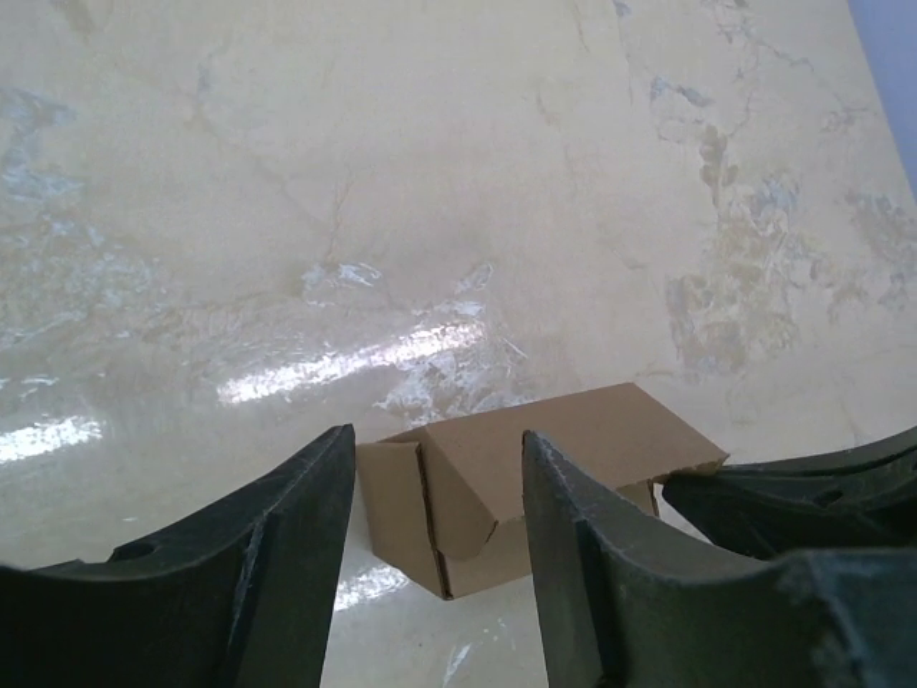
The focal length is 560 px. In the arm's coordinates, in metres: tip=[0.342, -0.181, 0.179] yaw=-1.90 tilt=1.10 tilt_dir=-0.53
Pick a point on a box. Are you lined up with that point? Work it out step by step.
Box: at (440, 483)
Going straight down, the gripper lands at: (330, 456)
Error right in the image ≈ 0.023 m
Error up in the image ≈ -0.012 m
Image right, in the arm's axes = (cos(yaw), sin(yaw)) = (cos(-1.90), sin(-1.90)) = (-0.323, -0.946)
Image up, in the arm's axes = (-sin(yaw), cos(yaw)) = (0.946, -0.323)
Move = error right × image right + error up × image up = 0.023 × (-0.323, -0.946) + (-0.012) × (0.946, -0.323) = (-0.019, -0.018) m
Target = tip + move = (0.342, -0.181) + (-0.019, -0.018) = (0.323, -0.199) m
Length of the move = √((-0.019)² + (-0.018)²) = 0.026 m
Lined up (within 0.02 m)? 0.026 ≥ 0.02, so no
